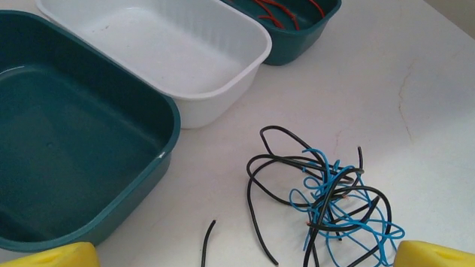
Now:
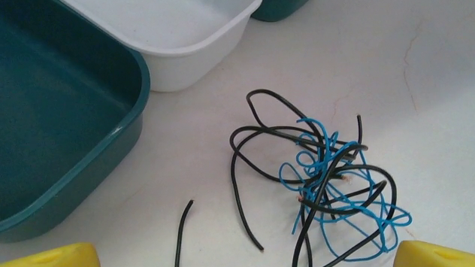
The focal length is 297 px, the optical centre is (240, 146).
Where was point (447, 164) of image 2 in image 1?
[442, 188]
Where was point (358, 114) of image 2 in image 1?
[359, 146]
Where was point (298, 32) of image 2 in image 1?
[302, 74]
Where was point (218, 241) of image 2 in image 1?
[237, 257]
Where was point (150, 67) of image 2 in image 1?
[180, 109]
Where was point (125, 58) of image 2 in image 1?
[160, 102]
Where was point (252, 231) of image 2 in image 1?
[268, 248]
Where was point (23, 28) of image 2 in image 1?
[73, 78]
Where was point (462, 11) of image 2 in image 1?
[450, 51]
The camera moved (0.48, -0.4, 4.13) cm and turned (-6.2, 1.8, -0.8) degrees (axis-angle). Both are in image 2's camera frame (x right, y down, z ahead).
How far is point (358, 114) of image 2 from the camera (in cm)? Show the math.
In image 1: (359, 146)
Lens distortion: small
Corrected for the turn = (359, 146) rotated by (6.2, -1.8, 0.8) degrees = (349, 116)
Shift in x = 349 - 358 = -9 px, too small to triangulate
Depth by eye ≈ 31.9 cm
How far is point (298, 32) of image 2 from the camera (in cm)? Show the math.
In image 1: (302, 74)
Lens distortion: small
Corrected for the turn = (302, 74) rotated by (6.2, -1.8, 0.8) degrees = (295, 40)
Shift in y = 40 - 32 = 8 px, too small to triangulate
Depth by eye ≈ 35.9 cm
